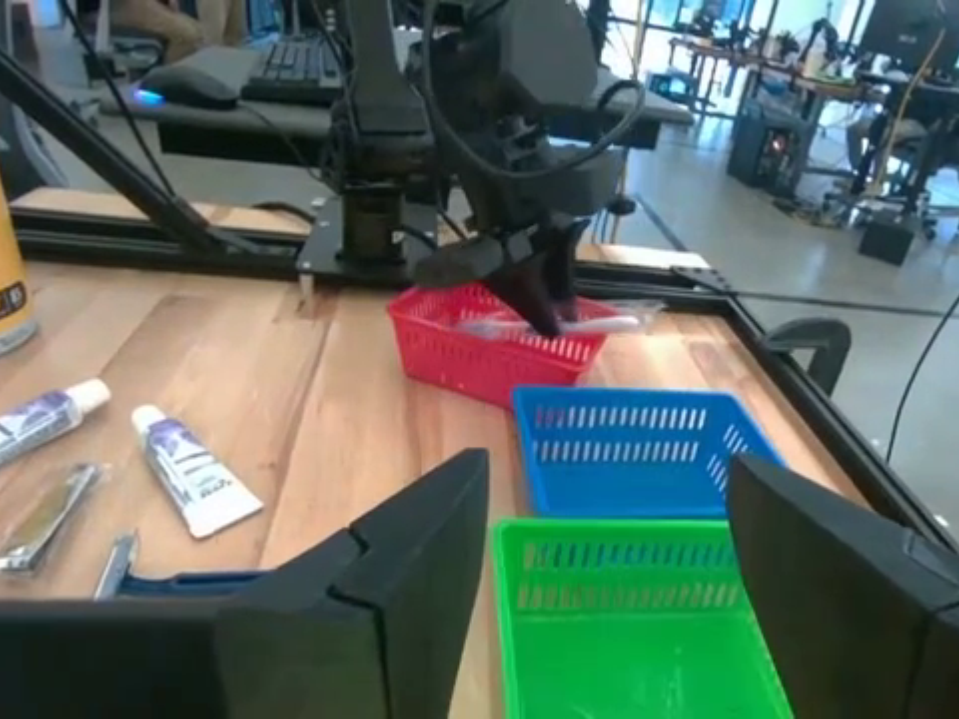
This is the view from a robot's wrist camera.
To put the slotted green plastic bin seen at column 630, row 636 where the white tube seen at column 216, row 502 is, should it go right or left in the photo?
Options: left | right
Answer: left
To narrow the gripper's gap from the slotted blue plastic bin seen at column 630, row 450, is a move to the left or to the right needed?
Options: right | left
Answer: right
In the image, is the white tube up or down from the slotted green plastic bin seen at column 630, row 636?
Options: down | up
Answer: up
